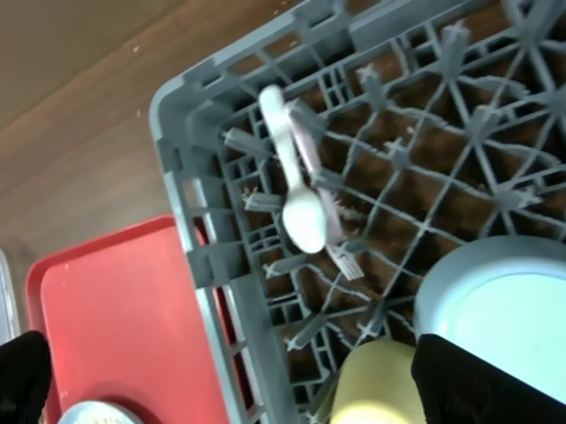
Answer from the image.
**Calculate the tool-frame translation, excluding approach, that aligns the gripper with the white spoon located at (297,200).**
Right by 5.0 cm, then down by 4.6 cm.

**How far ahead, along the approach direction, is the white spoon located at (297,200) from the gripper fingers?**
Around 20.5 cm.

